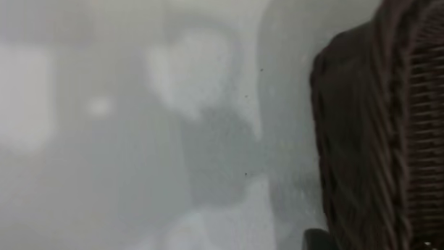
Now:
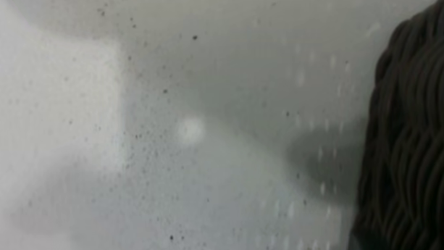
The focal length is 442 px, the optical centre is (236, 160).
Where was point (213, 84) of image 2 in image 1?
[269, 94]
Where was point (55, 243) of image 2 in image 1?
[185, 177]
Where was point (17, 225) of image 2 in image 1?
[167, 166]
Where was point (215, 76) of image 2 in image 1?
[270, 90]
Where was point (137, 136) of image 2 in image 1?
[229, 121]
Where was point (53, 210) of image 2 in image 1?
[185, 159]
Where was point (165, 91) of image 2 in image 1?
[244, 97]
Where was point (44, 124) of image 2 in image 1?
[185, 112]
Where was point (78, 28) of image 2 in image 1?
[205, 64]
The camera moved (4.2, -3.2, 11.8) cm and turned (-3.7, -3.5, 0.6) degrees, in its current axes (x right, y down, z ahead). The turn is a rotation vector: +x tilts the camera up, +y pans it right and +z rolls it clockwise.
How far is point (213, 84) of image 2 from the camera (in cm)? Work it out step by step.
Same point in image 1: (269, 94)
Lens distortion: small
Corrected for the turn = (269, 94) rotated by (3.7, 3.5, -0.6) degrees = (296, 63)
Disparity in x = 296 − 213 = 83 px
Pixels from centre = 296 − 236 = 60 px
Depth = (focal length × move right − pixels from centre × move ahead) ÷ disparity = (442 × 4.2 − 60 × 11.8) ÷ 83 = (1856.4 − 708) ÷ 83 = 1148.4 ÷ 83 = 13.8 cm
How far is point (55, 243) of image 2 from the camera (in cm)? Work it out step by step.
Same point in image 1: (185, 177)
Lens distortion: small
Corrected for the turn = (185, 177) rotated by (3.7, 3.5, -0.6) degrees = (212, 149)
Disparity in x = 212 − 55 = 157 px
Pixels from centre = 212 − 236 = -24 px
Depth = (focal length × move right − pixels from centre × move ahead) ÷ disparity = (442 × 4.2 − (-24) × 11.8) ÷ 157 = (1856.4 − (-283.2)) ÷ 157 = 2139.6 ÷ 157 = 13.6 cm
